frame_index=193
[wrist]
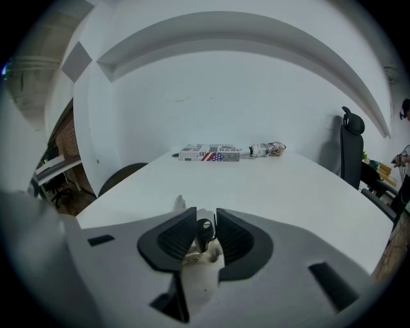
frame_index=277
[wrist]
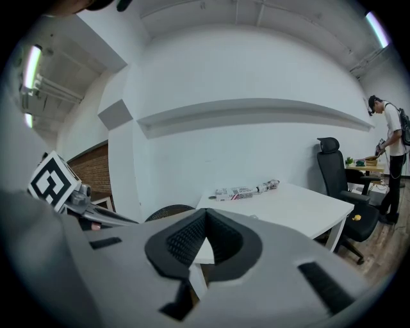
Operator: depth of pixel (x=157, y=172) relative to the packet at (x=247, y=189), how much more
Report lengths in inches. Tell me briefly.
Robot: Roughly 7.3 inches farther from the camera.
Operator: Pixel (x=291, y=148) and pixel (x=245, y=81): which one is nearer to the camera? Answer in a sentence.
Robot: That would be pixel (x=245, y=81).
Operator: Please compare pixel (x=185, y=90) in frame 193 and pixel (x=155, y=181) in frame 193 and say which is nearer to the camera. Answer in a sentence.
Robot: Pixel (x=155, y=181) in frame 193 is nearer the lens.
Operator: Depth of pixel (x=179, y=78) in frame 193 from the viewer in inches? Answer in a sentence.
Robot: Its depth is about 16.7 inches.
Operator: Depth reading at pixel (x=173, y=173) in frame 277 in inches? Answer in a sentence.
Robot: It's 33.9 inches away.
